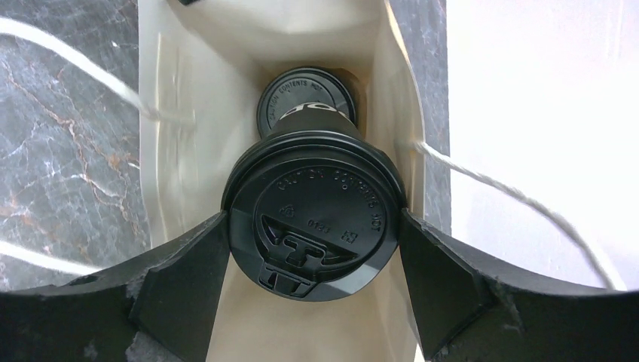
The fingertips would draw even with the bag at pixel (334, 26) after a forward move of 13 cm.
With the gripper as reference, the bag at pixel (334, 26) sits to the right.
